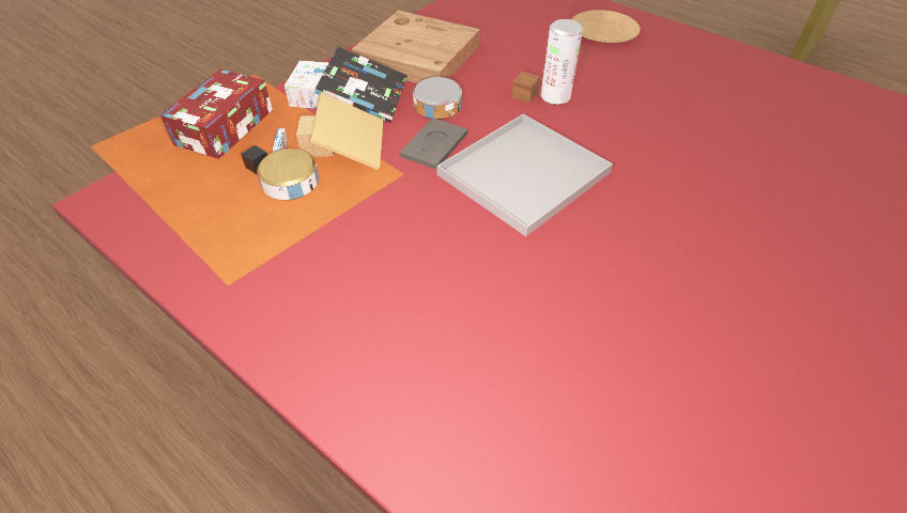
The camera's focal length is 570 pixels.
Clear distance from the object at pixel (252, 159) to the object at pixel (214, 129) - 50 mm
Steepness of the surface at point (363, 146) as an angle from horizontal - 31 degrees
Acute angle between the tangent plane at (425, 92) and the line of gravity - 89 degrees
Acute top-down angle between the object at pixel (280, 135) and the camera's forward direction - 4 degrees
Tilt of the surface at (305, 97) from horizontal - 90 degrees
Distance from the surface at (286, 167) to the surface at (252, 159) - 63 mm
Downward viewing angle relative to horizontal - 48 degrees
